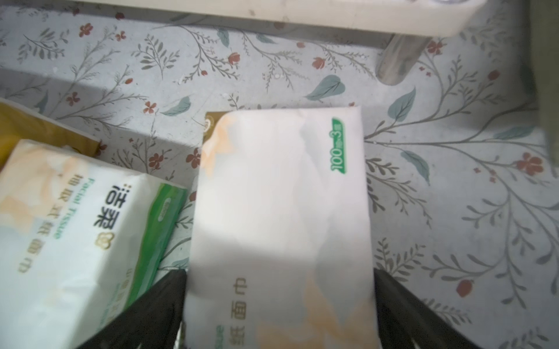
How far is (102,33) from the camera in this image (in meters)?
0.209

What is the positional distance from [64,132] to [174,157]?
0.076 metres

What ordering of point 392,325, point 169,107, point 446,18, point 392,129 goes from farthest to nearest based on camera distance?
point 169,107 > point 392,129 > point 446,18 > point 392,325

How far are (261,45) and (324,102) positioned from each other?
0.081 metres

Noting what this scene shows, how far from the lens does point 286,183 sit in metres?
0.101

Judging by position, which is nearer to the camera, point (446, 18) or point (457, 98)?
point (446, 18)

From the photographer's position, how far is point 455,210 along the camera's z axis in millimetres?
135

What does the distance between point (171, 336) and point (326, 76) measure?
189 mm

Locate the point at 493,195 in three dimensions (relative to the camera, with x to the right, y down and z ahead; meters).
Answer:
(0.150, 0.015, 0.135)

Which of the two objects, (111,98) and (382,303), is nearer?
(382,303)

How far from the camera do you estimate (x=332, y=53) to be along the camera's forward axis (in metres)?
0.175

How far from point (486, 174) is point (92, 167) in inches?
9.98

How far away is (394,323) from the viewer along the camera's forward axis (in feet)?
0.265

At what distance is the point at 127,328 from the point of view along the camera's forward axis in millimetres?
61

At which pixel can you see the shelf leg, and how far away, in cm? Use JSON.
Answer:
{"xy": [396, 60], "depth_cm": 14.3}

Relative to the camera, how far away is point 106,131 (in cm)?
17.9

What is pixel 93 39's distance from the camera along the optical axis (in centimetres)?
20.8

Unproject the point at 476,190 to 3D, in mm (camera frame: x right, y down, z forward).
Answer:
(140, 13, 137)
